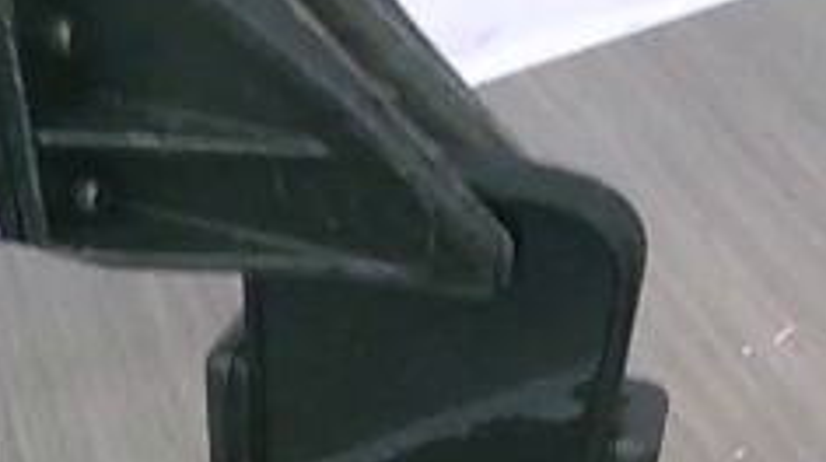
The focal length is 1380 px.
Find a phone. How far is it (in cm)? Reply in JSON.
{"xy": [428, 432], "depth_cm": 26.2}
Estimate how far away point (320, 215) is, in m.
0.237
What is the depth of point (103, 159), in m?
0.233
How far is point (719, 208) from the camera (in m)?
0.620
